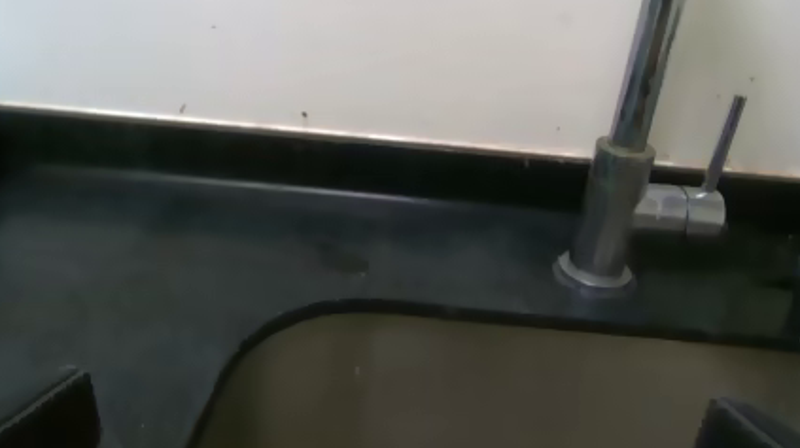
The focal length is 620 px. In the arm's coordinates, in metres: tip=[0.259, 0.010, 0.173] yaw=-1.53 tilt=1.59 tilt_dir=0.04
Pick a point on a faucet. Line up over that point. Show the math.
Faucet: pixel (645, 78)
Where the gripper would land: below the image
Gap right in the image ≈ 0.143 m
Gap up in the image ≈ 0.289 m
Image right, in the arm's axes = (cos(yaw), sin(yaw)) = (cos(-1.53), sin(-1.53)) = (0.041, -0.999)
Image up, in the arm's axes = (-sin(yaw), cos(yaw)) = (0.999, 0.041)
Move = gap right * image right + gap up * image up = 0.143 * (0.041, -0.999) + 0.289 * (0.999, 0.041) = (0.295, -0.131) m
Goal = tip + move = (0.259, 0.010) + (0.295, -0.131) = (0.554, -0.121) m
Length of the move = sqrt(0.295^2 + (-0.131)^2) = 0.323 m
Lined up before the move (within 0.02 m)? 0.323 >= 0.02, so no
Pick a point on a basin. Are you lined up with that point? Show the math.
Basin: pixel (458, 418)
Where the gripper would land: below the image
Gap right in the image ≈ 0.045 m
Gap up in the image ≈ 0.229 m
Image right, in the arm's axes = (cos(yaw), sin(yaw)) = (cos(-1.53), sin(-1.53)) = (0.041, -0.999)
Image up, in the arm's axes = (-sin(yaw), cos(yaw)) = (0.999, 0.041)
Move = gap right * image right + gap up * image up = 0.045 * (0.041, -0.999) + 0.229 * (0.999, 0.041) = (0.231, -0.036) m
Goal = tip + move = (0.259, 0.010) + (0.231, -0.036) = (0.490, -0.026) m
Length of the move = sqrt(0.231^2 + (-0.036)^2) = 0.234 m
Lined up (within 0.02 m)? 0.234 >= 0.02, so no
